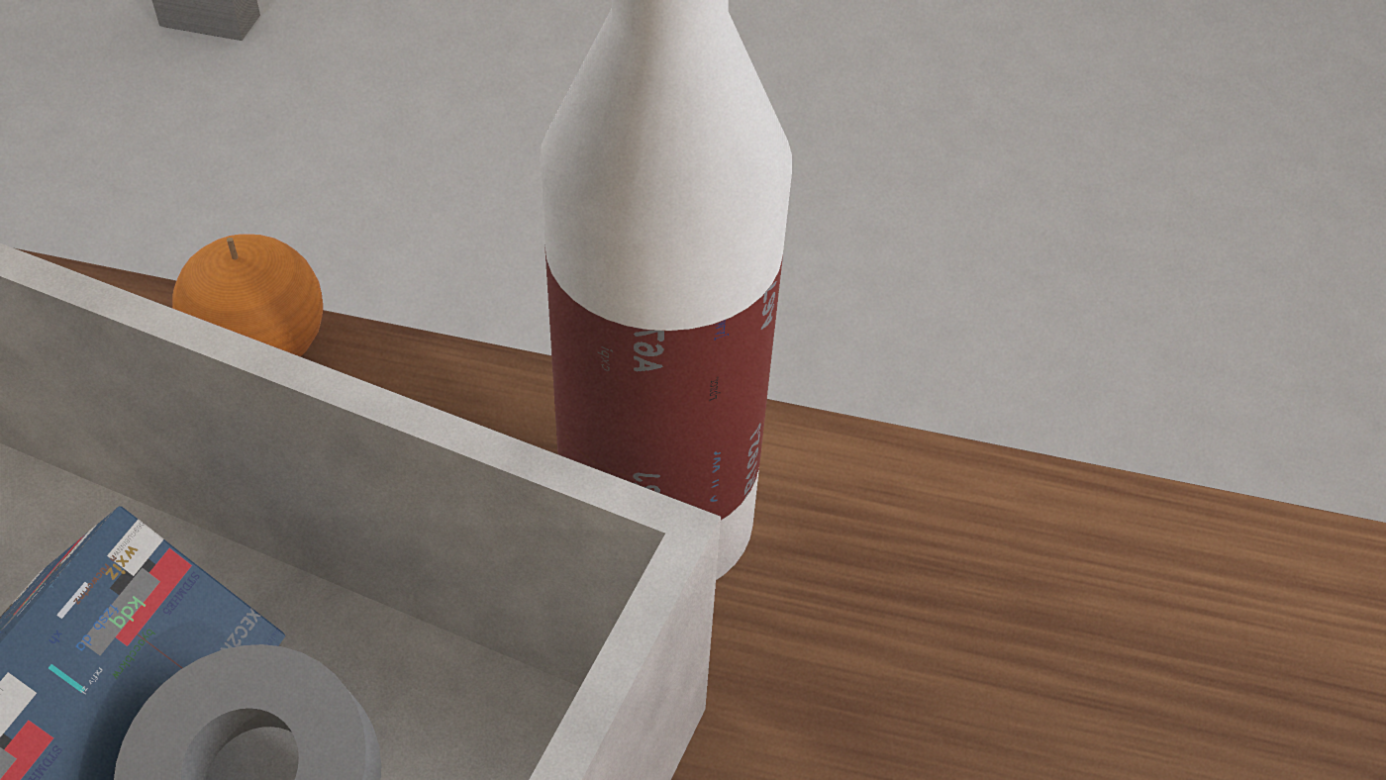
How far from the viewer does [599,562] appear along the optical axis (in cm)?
45.9

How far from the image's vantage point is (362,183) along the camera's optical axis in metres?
2.076

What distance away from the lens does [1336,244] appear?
81.08 inches

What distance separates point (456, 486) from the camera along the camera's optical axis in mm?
463

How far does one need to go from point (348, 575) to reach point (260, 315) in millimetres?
116

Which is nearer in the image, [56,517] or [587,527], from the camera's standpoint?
[587,527]

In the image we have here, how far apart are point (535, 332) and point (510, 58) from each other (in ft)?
1.896

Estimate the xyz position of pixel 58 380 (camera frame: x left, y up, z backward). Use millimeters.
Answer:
(229, 3, -527)

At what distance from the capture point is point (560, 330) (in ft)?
1.542

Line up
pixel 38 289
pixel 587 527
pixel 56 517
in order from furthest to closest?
pixel 56 517 > pixel 38 289 > pixel 587 527

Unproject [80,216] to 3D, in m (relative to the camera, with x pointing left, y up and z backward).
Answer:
(0.844, 0.240, -2.015)

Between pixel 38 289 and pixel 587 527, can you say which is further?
pixel 38 289

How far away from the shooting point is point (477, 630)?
1.738 ft

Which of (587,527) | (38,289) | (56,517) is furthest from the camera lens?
(56,517)

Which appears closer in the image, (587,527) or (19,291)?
(587,527)

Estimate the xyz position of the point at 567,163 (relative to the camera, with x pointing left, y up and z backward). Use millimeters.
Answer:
(36, 65, -419)

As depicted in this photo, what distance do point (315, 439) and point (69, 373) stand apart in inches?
4.25

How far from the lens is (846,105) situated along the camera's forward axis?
2.224 metres

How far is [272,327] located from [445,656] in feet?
0.508

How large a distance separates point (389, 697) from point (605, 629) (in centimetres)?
9.1

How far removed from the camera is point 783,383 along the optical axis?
1860mm

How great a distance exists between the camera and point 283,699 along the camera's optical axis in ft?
1.330

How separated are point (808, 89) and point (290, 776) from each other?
1869 millimetres
